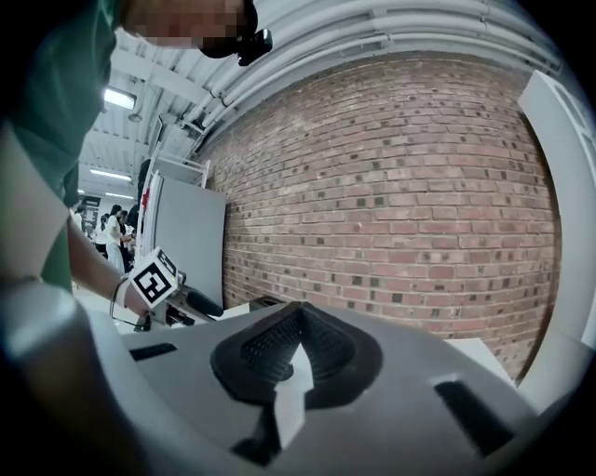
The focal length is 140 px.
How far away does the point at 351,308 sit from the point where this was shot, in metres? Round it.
It's 0.59 metres away.
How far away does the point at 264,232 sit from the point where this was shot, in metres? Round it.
It's 0.89 metres away.
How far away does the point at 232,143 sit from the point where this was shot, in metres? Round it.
It's 1.25 metres away.
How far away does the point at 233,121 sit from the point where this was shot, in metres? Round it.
It's 1.34 metres away.
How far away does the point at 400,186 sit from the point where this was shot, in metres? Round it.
It's 0.51 metres away.
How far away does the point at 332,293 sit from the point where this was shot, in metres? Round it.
It's 0.64 metres away.
